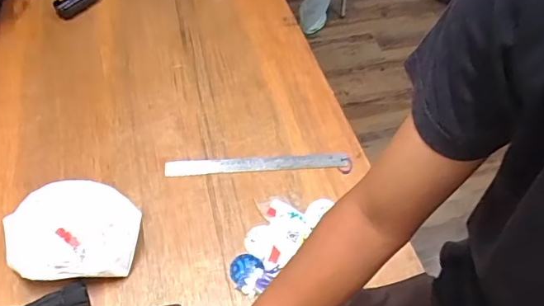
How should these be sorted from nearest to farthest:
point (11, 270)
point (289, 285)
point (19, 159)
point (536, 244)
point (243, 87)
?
1. point (536, 244)
2. point (289, 285)
3. point (11, 270)
4. point (19, 159)
5. point (243, 87)

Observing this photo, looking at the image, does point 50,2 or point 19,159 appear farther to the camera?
point 50,2

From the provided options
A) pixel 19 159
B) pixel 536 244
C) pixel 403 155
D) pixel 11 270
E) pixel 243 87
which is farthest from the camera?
pixel 243 87

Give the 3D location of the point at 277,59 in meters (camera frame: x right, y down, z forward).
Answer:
(0.012, -0.203, 1.028)

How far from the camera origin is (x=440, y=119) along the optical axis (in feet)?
1.21

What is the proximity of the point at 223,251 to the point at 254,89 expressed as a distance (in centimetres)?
36.9

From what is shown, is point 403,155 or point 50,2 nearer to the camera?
point 403,155

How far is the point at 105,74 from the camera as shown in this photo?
37.76 inches

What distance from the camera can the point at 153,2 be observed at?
1.11m

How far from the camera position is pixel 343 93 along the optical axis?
2.13 m

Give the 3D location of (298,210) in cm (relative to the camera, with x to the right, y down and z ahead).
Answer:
(4.5, 9.8, 79.4)

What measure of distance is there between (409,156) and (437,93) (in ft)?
0.19

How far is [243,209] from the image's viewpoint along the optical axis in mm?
792

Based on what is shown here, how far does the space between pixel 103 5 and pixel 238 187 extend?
1.862ft

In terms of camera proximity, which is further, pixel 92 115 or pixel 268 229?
pixel 92 115

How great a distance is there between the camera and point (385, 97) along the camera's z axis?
212.6 centimetres

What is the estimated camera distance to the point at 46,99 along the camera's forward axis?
913 millimetres

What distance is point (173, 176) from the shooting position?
818 millimetres

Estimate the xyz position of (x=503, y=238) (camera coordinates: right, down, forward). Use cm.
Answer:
(18.9, 7.0, 38.9)

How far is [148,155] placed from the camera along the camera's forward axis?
84.4 cm

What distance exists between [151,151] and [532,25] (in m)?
0.69

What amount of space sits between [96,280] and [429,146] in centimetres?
52.8

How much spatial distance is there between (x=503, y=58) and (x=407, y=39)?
87.14 inches
